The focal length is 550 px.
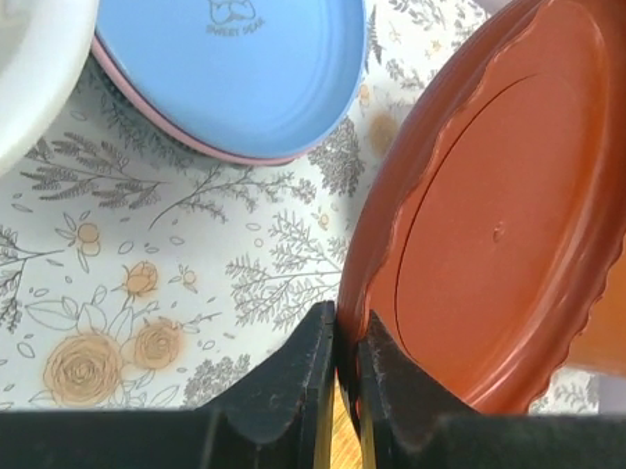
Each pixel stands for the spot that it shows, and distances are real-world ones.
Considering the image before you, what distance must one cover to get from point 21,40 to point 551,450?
15.9cm

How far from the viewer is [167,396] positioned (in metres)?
0.319

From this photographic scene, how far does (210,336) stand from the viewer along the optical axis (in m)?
0.340

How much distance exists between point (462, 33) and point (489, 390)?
16.87 inches

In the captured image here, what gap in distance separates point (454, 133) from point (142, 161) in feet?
0.715

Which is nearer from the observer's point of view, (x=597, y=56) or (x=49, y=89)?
(x=49, y=89)

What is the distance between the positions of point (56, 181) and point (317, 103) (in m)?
0.164

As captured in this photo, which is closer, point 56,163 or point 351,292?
point 351,292

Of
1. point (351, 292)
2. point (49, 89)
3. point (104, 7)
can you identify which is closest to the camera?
point (351, 292)

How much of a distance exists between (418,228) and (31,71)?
10.8 cm

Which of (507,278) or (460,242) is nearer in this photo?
(460,242)

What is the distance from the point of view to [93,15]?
15.6cm

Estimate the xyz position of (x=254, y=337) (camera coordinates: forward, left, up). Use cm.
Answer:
(36.2, 3.8, -6.9)

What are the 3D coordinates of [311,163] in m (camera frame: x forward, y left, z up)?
(0.401, 0.000, 0.052)

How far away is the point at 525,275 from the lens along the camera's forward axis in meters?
0.212

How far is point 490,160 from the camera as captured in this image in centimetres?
16.4

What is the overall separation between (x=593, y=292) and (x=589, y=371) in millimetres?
406

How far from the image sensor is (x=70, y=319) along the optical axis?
286 millimetres

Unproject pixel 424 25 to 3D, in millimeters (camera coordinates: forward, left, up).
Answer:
(500, -103, 192)

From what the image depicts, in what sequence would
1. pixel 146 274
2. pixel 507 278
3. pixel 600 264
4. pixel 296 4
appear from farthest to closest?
pixel 296 4, pixel 146 274, pixel 600 264, pixel 507 278

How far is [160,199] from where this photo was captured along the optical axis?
32.2 centimetres

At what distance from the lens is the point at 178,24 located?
30.4 cm

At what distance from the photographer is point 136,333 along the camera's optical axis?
30.9 cm
